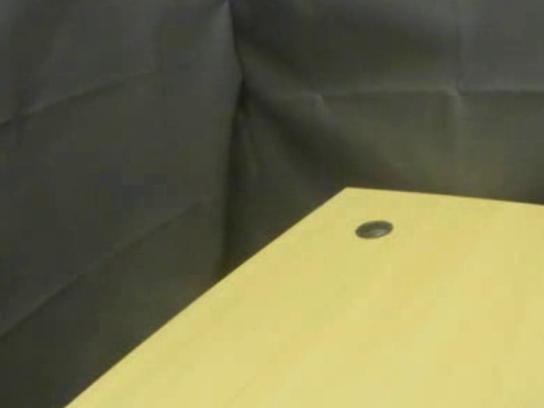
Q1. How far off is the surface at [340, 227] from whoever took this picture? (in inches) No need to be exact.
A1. 28 in

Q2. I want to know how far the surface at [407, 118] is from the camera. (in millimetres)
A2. 810 mm

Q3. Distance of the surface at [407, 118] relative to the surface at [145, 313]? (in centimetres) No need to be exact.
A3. 74 cm

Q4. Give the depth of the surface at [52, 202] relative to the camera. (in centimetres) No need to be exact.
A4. 79 cm

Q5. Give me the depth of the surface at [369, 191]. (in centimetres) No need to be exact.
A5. 85 cm

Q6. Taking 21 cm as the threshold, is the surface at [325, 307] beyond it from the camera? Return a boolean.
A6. true

